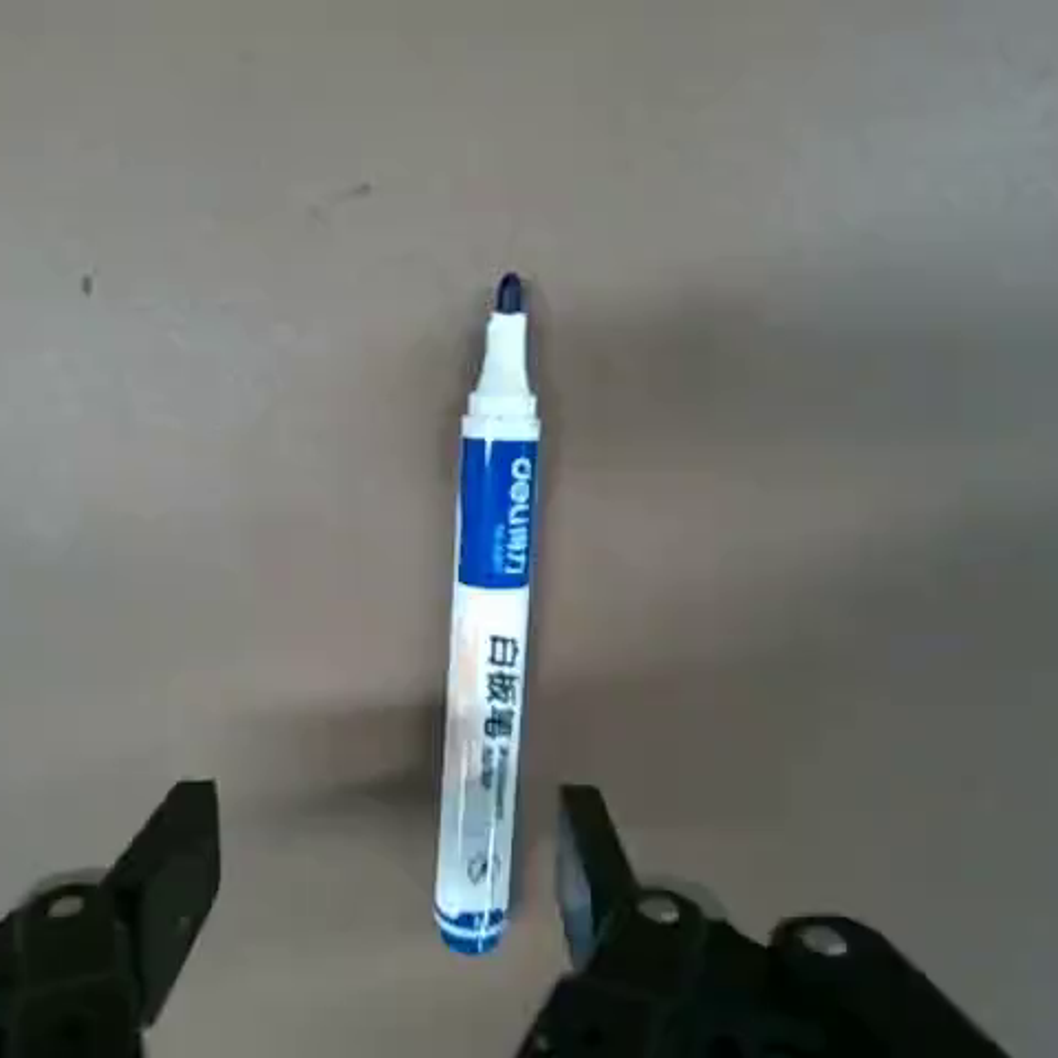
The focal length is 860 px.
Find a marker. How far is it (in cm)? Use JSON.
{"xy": [499, 424], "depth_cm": 15.5}
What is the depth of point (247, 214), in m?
0.16
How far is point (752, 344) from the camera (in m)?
0.16
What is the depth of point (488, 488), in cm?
15.6
